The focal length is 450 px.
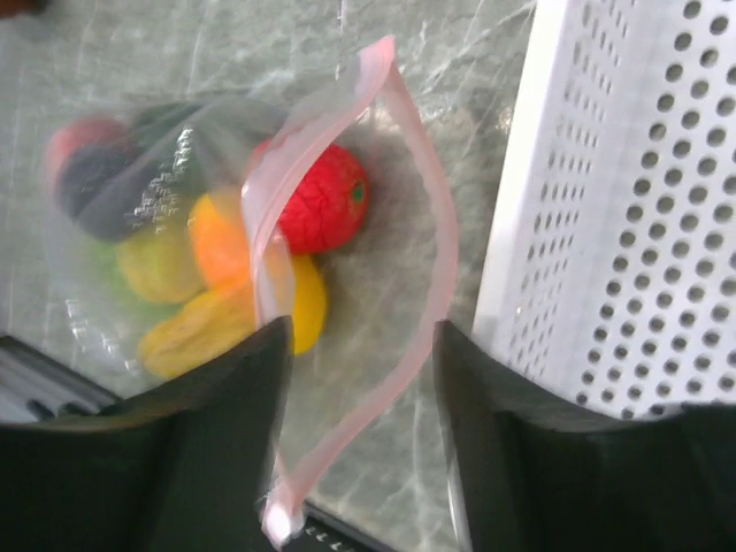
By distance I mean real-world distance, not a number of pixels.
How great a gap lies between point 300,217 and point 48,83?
14.27 inches

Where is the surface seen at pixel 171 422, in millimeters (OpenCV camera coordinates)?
(-32, 23, 69)

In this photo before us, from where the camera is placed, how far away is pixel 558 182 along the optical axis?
171 mm

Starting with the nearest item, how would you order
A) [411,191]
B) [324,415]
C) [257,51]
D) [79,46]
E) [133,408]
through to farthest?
[133,408] < [411,191] < [257,51] < [324,415] < [79,46]

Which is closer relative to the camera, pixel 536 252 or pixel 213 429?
pixel 213 429

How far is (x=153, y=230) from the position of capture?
0.258 meters

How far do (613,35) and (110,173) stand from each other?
27.3 cm

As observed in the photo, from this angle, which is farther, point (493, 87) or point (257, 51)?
point (257, 51)

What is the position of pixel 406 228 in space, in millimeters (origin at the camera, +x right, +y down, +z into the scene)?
(17, -27, 266)

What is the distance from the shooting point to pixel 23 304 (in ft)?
1.741

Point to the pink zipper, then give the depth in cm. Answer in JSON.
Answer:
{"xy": [446, 247], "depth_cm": 25.6}

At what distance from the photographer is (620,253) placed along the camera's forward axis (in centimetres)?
20.9

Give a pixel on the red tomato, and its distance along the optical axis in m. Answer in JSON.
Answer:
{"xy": [324, 198], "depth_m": 0.230}

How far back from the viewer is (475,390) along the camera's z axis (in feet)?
0.301

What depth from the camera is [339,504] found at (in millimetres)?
334

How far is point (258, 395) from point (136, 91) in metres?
0.347

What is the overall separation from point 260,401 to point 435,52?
0.669 feet

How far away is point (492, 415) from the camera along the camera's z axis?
7.8 centimetres

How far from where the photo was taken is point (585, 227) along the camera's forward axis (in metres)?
0.211
